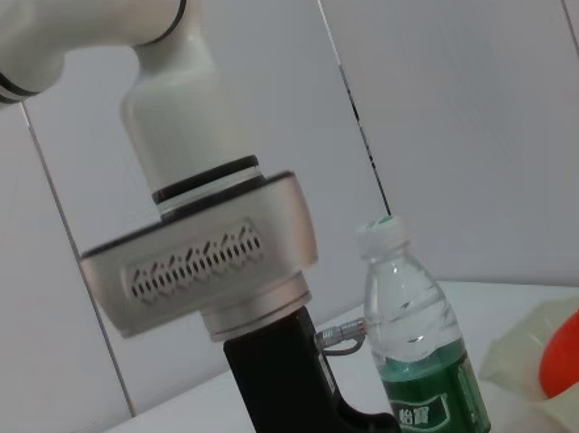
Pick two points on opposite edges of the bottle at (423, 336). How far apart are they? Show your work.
Actual size ≈ 5.8 cm
Endpoints: (372, 353), (457, 325)
Apparent size = √((457 - 372)² + (353 - 325)²) = 89 px
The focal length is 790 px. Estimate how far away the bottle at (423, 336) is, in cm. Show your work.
Depth = focal length · actual size / apparent size = 790 · 5.8 / 89 = 51.5 cm
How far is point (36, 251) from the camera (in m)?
0.89
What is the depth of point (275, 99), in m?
1.03
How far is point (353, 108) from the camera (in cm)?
108.4
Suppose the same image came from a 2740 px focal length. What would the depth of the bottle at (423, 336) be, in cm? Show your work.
Depth = focal length · actual size / apparent size = 2740 · 5.8 / 89 = 178.6 cm
